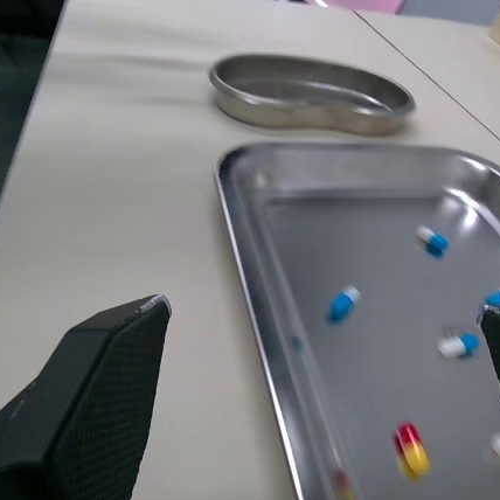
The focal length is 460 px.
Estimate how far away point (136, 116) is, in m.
0.347
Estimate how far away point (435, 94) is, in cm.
49.1
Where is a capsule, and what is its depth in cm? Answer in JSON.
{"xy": [410, 450], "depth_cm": 17.6}
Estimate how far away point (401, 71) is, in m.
0.525
